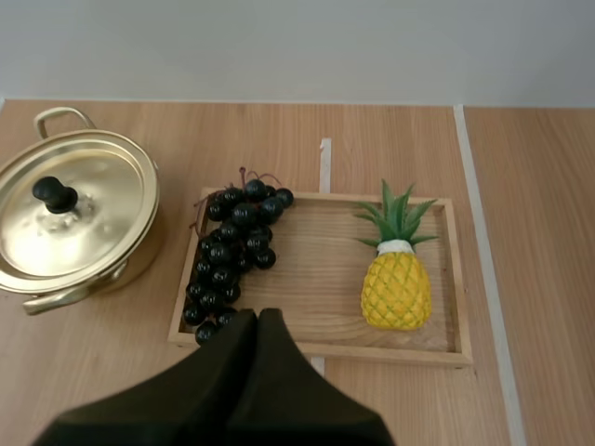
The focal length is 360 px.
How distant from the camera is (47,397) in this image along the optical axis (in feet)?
1.052

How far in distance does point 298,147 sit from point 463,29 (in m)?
0.209

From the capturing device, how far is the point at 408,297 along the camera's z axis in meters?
0.280

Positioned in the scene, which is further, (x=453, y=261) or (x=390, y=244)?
(x=453, y=261)

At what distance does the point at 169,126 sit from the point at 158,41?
3.95 inches

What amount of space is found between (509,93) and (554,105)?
6.6 cm

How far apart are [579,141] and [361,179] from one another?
10.35 inches

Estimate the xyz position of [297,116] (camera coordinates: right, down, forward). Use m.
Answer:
(-0.004, -0.139, 0.456)

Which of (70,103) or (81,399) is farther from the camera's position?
(70,103)

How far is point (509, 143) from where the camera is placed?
0.422 m

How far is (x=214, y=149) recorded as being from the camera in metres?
0.438

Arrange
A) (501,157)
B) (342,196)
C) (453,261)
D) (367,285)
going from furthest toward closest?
1. (501,157)
2. (342,196)
3. (453,261)
4. (367,285)

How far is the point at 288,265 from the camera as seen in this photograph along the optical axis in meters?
0.358

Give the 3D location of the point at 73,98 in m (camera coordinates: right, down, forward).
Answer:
(-0.307, -0.175, 0.484)

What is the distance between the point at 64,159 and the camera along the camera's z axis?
35.4 centimetres

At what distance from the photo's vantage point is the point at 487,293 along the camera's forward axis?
34.4cm

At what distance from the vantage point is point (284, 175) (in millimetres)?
416

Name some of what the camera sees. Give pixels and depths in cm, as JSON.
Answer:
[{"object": "grapes", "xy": [229, 257], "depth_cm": 31.3}]
